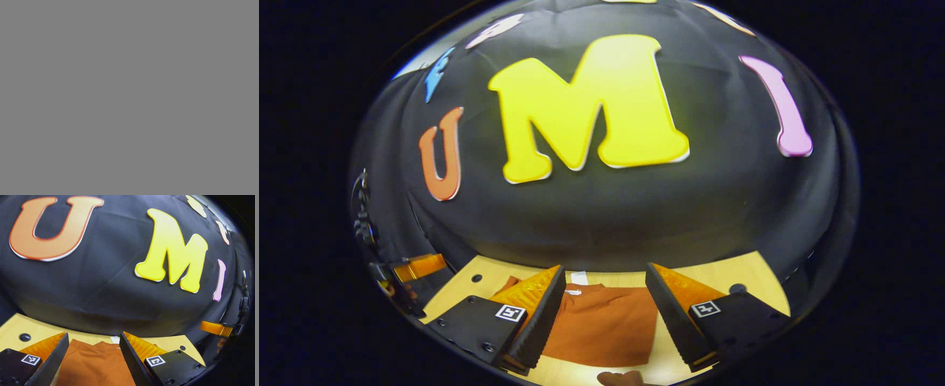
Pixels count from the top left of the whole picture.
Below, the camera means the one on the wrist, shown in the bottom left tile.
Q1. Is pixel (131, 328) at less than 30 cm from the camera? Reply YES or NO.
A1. NO

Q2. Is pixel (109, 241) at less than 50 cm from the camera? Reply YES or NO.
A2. YES

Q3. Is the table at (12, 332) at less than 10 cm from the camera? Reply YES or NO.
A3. NO

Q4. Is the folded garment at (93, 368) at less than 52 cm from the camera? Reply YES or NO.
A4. YES

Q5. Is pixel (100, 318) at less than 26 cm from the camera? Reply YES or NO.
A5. NO

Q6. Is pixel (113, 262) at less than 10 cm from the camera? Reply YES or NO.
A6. NO

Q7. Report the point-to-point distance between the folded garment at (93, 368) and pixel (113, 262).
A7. 38.2 cm

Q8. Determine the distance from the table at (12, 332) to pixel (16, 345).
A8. 7.3 cm

